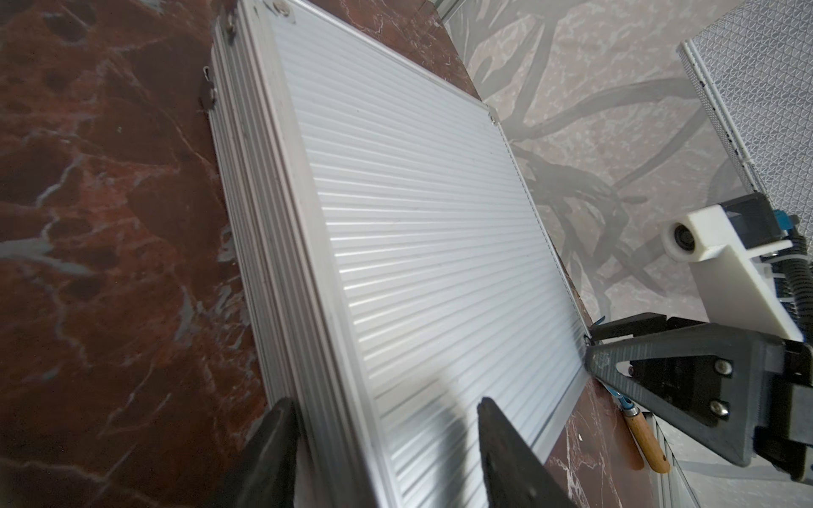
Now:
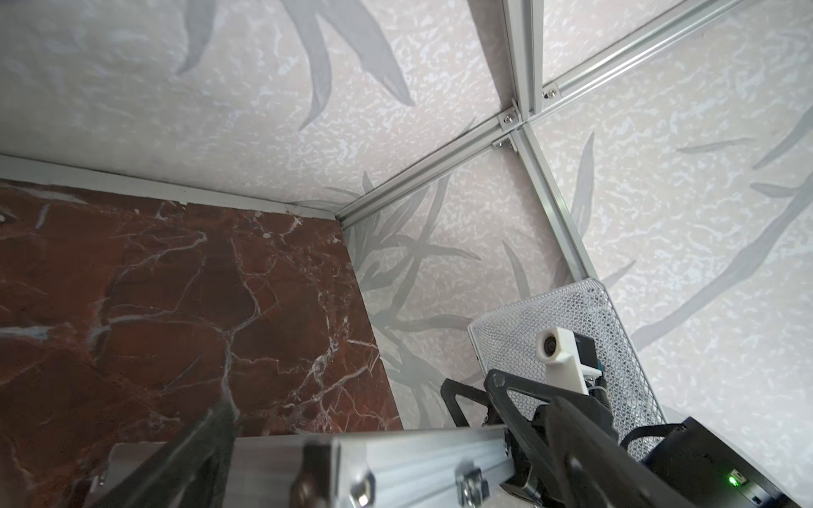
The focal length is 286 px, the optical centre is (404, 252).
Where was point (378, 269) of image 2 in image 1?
[490, 67]
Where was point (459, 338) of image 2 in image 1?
[623, 117]
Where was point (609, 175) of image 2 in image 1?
out of view
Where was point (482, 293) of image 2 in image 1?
[669, 31]
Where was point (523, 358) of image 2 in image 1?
[750, 104]
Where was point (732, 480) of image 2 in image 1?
moved
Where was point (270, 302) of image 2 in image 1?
hidden
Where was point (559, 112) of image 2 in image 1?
out of view
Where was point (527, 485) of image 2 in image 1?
moved
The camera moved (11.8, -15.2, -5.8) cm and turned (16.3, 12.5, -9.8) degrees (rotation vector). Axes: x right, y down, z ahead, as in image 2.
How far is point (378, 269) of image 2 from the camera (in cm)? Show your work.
Match in image 1: (490, 67)
Lens distortion: small, but non-square pixels can throw off triangulation
Depth: about 60.0 cm
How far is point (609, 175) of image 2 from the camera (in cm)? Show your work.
Match in image 1: out of view, so can't triangulate
Depth: about 42.9 cm
